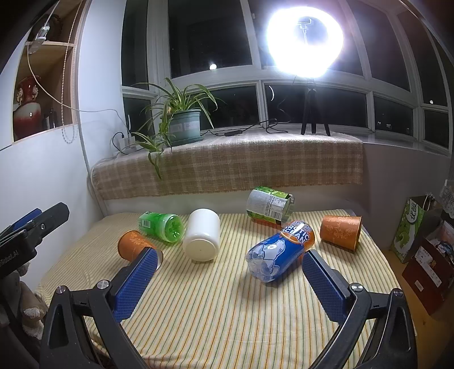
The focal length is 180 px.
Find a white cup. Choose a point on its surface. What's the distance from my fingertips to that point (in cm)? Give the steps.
Where the fingertips would meet: at (230, 243), depth: about 12.9 cm
White cup: at (201, 242), depth: about 31.0 cm
Ahead = object depth - fingertip depth = 31.0 - 12.9 = 18.1 cm
Right of the fingertips: about -5.2 cm
Down from the fingertips: about 5.0 cm
Total distance = sqrt(ahead^2 + right^2 + down^2) = sqrt(18.1^2 + (-5.2)^2 + 5.0^2) = 19.5 cm
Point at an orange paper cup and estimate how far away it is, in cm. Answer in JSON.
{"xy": [342, 231], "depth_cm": 29.0}
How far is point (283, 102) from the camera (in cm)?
108.7
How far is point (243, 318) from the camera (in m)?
0.214
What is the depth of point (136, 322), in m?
0.200
